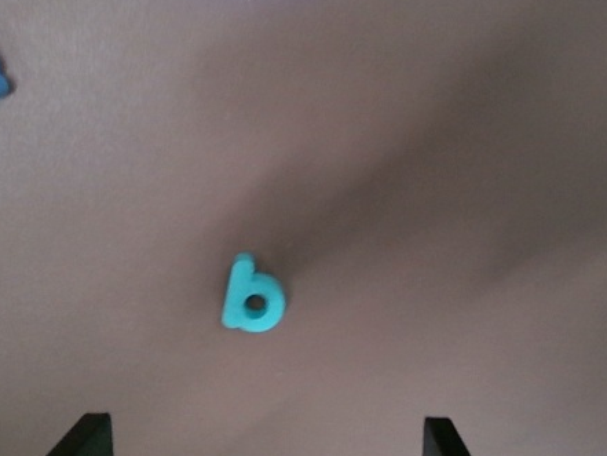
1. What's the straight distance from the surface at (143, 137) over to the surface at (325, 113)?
7.1 centimetres.
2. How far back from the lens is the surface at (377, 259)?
23.2 centimetres.
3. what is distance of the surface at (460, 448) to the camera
12.8 centimetres.
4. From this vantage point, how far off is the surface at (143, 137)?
20.6 centimetres.
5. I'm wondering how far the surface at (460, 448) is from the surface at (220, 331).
13.2 centimetres.
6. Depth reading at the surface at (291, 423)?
25.6 centimetres.
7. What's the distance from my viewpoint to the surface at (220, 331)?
23.6 centimetres.
